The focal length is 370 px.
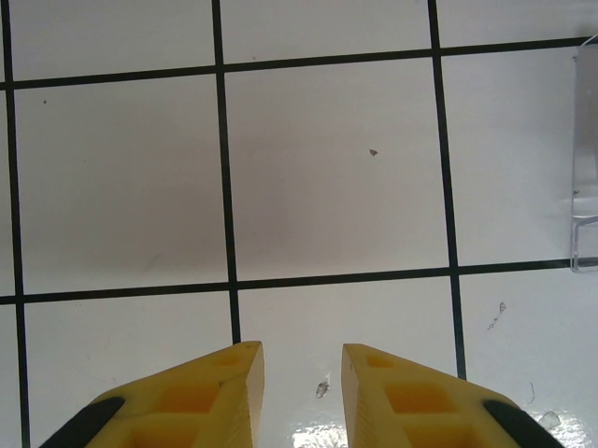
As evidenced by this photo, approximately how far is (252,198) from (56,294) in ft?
0.334

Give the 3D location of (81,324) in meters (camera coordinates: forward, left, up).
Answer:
(0.169, 0.099, -0.045)

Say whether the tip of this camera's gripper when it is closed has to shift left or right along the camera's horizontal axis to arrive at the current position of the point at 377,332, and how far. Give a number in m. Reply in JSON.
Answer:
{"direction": "right", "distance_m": 0.035}

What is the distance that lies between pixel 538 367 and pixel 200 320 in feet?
0.503

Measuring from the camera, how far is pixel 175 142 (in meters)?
0.170

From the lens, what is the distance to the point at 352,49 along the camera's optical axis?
0.169 m

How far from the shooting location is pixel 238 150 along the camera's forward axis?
0.555ft

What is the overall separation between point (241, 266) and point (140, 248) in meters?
0.047

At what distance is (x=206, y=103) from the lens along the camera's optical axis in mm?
170

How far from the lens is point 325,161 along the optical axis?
0.552ft

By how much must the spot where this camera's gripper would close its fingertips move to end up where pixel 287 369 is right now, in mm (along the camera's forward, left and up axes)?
(73, 6, -30)

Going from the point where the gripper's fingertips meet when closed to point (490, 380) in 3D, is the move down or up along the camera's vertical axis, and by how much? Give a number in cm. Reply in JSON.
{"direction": "down", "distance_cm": 3.5}

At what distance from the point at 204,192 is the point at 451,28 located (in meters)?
0.136

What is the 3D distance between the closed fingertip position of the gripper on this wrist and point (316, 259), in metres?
0.076

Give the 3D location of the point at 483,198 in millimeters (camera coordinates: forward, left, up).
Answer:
(166, -84, 13)

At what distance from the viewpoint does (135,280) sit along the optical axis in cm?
16.9

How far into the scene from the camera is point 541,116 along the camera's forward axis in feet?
0.545

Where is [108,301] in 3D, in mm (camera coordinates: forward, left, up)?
(169, 87, -35)

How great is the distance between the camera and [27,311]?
0.170 meters

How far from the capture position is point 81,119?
0.171m

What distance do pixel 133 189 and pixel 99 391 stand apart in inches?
3.70
